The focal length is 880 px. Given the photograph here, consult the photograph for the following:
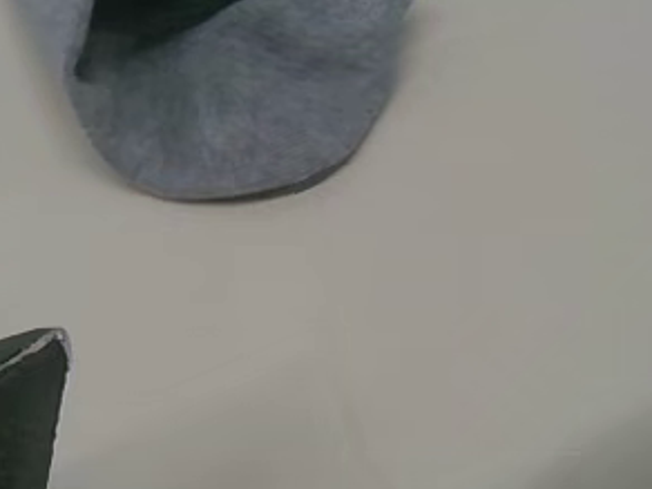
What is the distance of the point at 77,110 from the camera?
0.166 metres

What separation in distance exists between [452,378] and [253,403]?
0.031 m

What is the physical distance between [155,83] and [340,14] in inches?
1.66

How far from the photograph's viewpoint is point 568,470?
0.127 metres

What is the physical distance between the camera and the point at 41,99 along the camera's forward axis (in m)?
0.193

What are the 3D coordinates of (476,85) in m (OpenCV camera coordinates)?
(0.032, -0.034, 0.190)

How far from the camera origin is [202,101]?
17.7 centimetres

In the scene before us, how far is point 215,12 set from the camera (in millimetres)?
191

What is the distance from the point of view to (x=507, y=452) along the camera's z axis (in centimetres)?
13.0

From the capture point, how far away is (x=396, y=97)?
0.619ft

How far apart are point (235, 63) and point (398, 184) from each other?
4.3 cm

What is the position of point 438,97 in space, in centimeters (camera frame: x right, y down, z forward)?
(2.3, -3.1, 18.8)

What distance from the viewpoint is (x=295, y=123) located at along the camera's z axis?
17.6 cm

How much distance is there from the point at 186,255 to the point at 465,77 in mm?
74

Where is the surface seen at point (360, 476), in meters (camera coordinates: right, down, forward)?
(0.005, 0.034, 0.128)

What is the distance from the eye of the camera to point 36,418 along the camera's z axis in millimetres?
90
